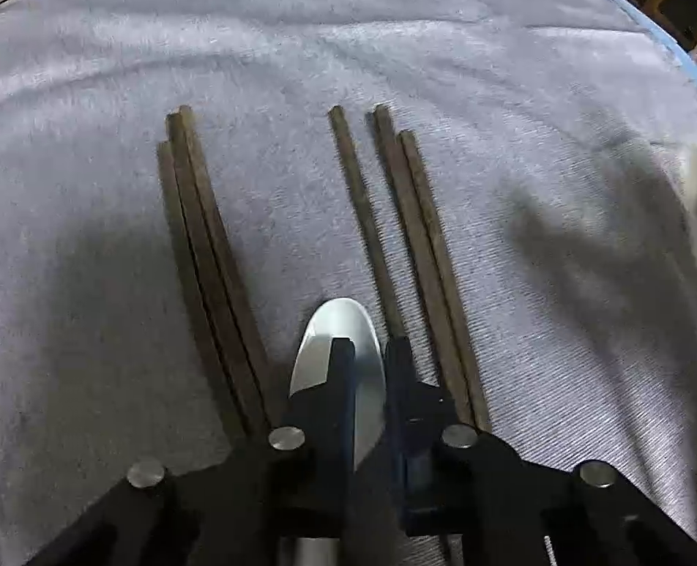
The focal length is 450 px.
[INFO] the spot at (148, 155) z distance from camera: 16 cm
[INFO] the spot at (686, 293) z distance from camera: 19 cm
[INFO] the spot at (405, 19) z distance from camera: 23 cm
